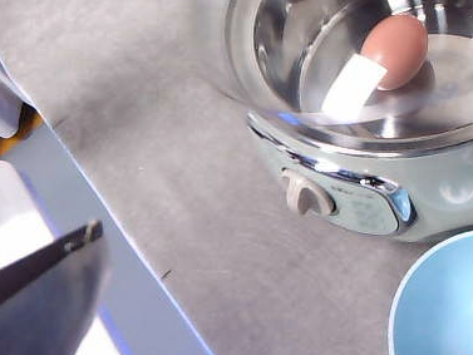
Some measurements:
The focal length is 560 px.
> Width of the brown egg please.
Maybe 1.5in.
> What's the distance from my viewpoint to the brown egg?
Approximately 15.0in.
